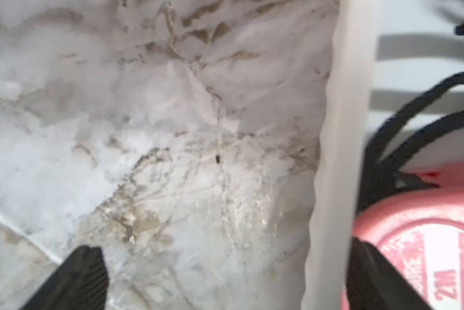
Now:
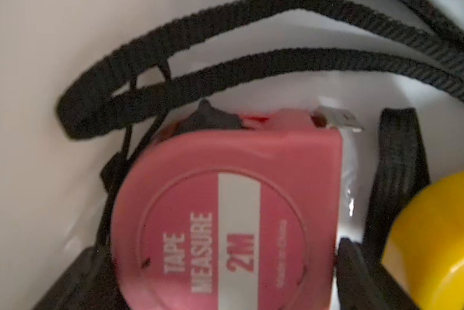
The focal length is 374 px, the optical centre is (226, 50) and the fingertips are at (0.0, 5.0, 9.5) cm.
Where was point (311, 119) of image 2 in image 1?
out of view
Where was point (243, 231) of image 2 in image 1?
[446, 268]
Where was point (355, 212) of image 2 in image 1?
out of view
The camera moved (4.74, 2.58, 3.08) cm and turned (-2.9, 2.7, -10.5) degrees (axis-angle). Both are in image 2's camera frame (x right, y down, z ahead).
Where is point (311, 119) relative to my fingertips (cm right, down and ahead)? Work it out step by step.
In image 1: out of view, so can't triangulate
Estimated depth: about 9.7 cm
Right of the camera = (x - centre x) * depth / focal length = (311 - 226) * 9.7 / 374 = 2.2 cm
Down from the camera = (y - centre y) * depth / focal length = (119 - 50) * 9.7 / 374 = 1.8 cm
From the fingertips = (right, down, depth) - fingertips = (2.2, 1.8, 9.7) - (0.0, 5.0, 9.5) = (2.2, -3.2, 0.2) cm
Would the fingertips close on that exact spot? no
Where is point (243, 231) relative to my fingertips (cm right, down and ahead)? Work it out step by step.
In image 1: (446, 268)
Lens distortion: small
Without the rotation = (446, 268) rotated by (2.9, -2.7, 10.5) degrees = (378, 271)
Disparity in x = 378 - 243 = 135 px
Pixels from centre = 378 - 226 = 152 px
Depth = (focal length * move right - pixels from centre * move ahead) / disparity = (374 * 4.74 - 152 * 3.08) / 135 = (1772.76 - 468.16) / 135 = 1304.6 / 135 = 9.7 cm
Right of the camera: about 0.4 cm
Down from the camera: about 4.3 cm
From the fingertips = (right, down, depth) - fingertips = (0.4, 4.3, 9.7) - (0.0, 5.0, 9.5) = (0.4, -0.7, 0.2) cm
Would the fingertips close on that exact spot? yes
